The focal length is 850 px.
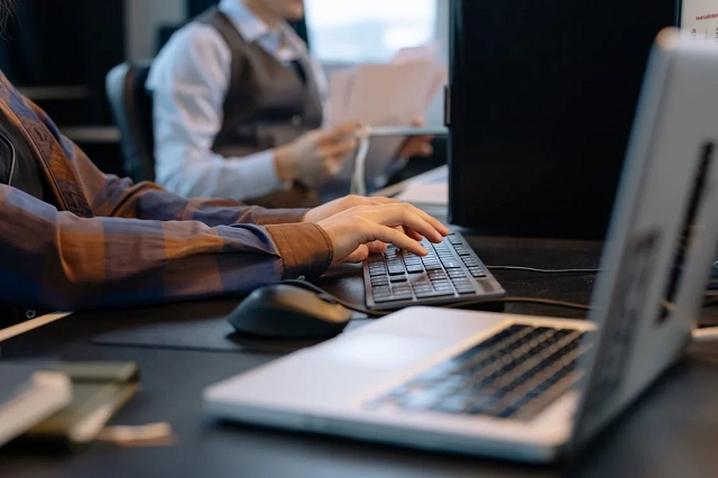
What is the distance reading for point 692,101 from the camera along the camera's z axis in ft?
1.46

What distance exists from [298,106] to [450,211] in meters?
1.35

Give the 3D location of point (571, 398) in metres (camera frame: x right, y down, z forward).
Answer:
(0.12, 0.09, 0.50)

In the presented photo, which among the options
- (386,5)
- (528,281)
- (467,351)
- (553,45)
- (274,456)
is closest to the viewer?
(274,456)

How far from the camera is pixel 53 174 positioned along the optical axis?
1.06 m

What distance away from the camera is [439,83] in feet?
6.93

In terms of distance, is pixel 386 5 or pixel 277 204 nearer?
pixel 277 204

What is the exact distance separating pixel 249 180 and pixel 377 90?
0.45m

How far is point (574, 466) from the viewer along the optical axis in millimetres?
462

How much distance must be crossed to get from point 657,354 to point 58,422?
1.25 feet

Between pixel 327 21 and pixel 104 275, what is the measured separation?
2852 mm

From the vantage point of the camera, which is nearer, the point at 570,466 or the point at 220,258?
the point at 570,466

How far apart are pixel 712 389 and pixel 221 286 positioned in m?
0.47

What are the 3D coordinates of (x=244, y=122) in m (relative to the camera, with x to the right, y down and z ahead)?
(-0.34, -0.34, 2.49)

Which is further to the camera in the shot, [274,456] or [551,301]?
[551,301]

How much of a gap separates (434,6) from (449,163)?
2.14 metres

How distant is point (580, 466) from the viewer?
18.2 inches

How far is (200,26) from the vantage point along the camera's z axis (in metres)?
2.39

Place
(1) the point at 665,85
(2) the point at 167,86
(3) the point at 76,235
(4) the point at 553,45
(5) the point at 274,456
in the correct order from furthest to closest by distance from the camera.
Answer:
(2) the point at 167,86
(4) the point at 553,45
(3) the point at 76,235
(5) the point at 274,456
(1) the point at 665,85

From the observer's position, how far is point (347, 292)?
91 cm

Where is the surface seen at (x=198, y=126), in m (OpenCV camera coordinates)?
(-0.44, -0.31, 2.33)

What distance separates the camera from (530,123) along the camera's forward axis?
1.24 meters

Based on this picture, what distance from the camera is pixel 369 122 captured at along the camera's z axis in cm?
216
